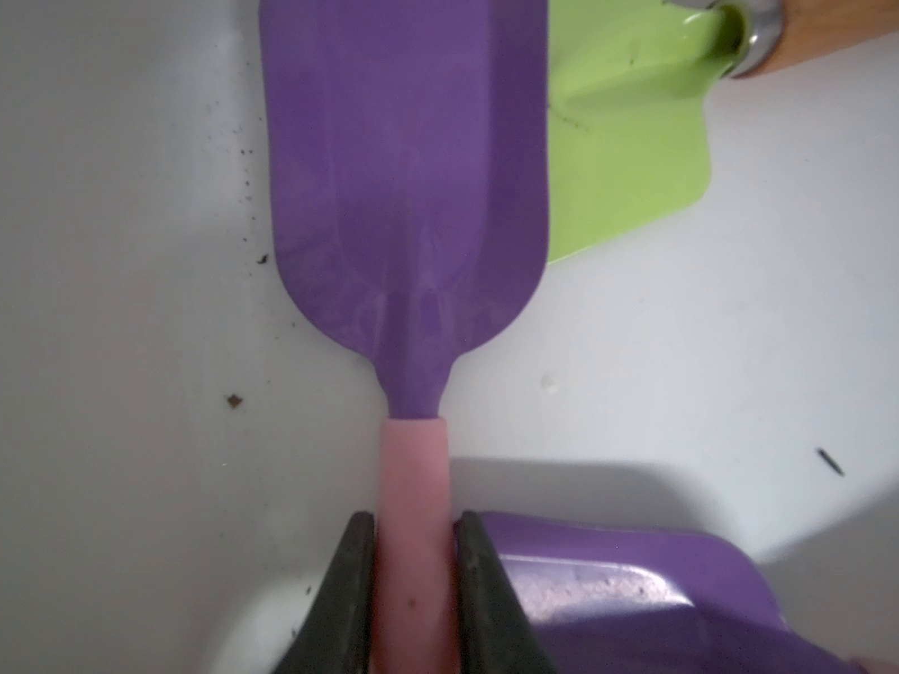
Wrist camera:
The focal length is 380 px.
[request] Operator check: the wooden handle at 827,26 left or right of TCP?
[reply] right
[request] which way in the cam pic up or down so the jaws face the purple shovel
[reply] up
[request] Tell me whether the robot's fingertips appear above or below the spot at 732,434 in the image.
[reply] below
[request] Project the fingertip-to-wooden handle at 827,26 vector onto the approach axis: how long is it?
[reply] 52 mm
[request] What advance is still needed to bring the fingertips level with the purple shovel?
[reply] 49 mm
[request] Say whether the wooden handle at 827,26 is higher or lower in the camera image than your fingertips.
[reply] higher
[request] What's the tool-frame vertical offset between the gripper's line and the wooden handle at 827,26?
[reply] up by 108 mm
